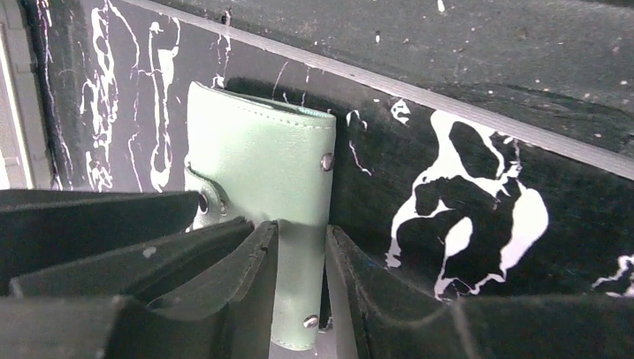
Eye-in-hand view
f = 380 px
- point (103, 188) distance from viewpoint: 12.3 inches
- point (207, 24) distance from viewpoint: 6.9 inches
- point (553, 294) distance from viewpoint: 4.1 inches
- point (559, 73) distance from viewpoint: 4.1 inches
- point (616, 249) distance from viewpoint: 3.6 inches
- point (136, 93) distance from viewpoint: 9.0 inches
